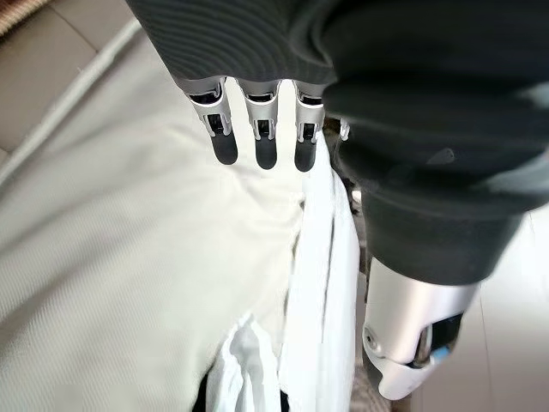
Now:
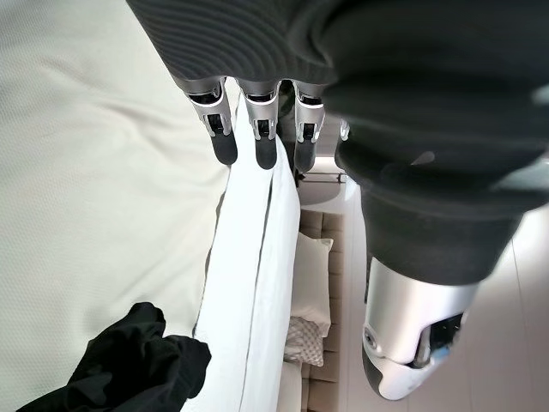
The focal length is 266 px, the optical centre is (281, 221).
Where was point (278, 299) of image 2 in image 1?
[343, 344]
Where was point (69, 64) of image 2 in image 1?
[191, 128]
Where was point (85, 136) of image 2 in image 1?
[202, 189]
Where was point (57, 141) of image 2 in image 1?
[182, 195]
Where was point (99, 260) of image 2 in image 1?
[209, 304]
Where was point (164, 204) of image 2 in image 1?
[255, 247]
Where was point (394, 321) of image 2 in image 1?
on the gripper
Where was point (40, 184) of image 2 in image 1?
[170, 234]
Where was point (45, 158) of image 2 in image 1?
[173, 210]
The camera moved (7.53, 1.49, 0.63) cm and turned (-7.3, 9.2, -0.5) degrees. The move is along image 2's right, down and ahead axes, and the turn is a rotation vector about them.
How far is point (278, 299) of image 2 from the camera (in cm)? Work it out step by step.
Match in image 1: (343, 344)
Lens distortion: small
Corrected for the turn = (343, 344) rotated by (7.3, -9.2, 0.5) degrees = (296, 303)
Disparity in x = 296 - 278 = 18 px
Pixels from centre = 296 - 281 = 15 px
Depth = (focal length · move right - pixels from centre · move ahead) / disparity = (266 · 7.53 - 15 · 0.63) / 18 = (2002.98 - 9.45) / 18 = 1993.53 / 18 = 110.8 cm
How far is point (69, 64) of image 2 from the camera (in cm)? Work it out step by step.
Match in image 1: (191, 128)
Lens distortion: small
Corrected for the turn = (191, 128) rotated by (7.3, -9.2, 0.5) degrees = (134, 78)
Disparity in x = 134 - 69 = 65 px
Pixels from centre = 134 - 281 = -147 px
Depth = (focal length · move right - pixels from centre · move ahead) / disparity = (266 · 7.53 - (-147) · 0.63) / 65 = (2002.98 - (-92.61)) / 65 = 2095.59 / 65 = 32.2 cm
